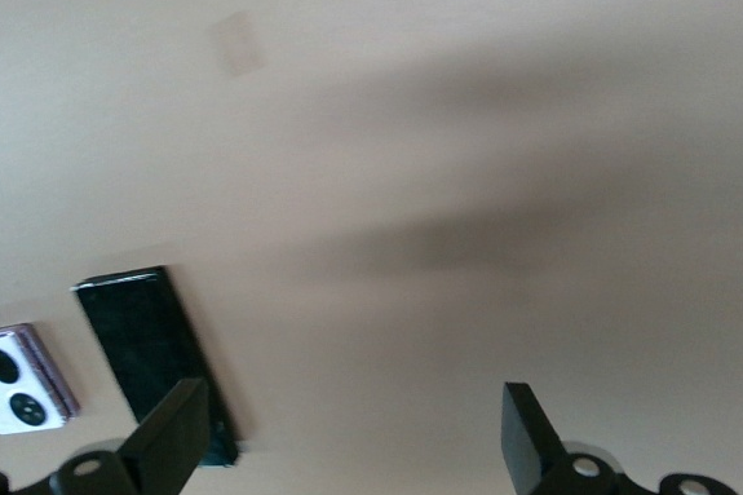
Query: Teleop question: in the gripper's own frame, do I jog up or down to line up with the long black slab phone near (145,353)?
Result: down
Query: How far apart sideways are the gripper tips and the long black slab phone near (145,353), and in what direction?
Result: left by 15.6 centimeters
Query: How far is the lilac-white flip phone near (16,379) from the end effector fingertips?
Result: 34.3 centimeters
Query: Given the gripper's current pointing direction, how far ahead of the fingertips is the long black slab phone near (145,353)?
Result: 17.2 centimeters
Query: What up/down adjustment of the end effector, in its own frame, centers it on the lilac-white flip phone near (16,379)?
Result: down by 8.6 centimeters
